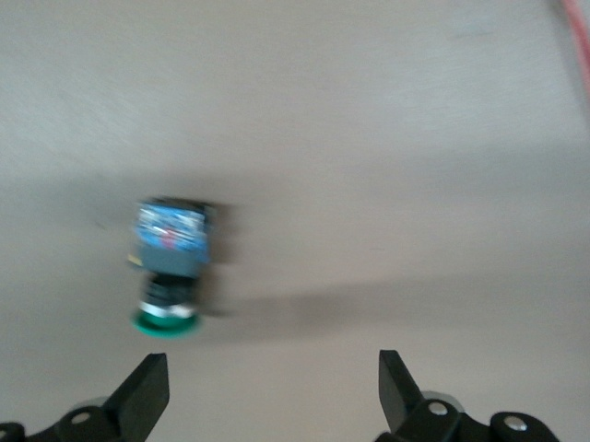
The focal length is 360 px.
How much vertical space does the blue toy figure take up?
~28 mm.

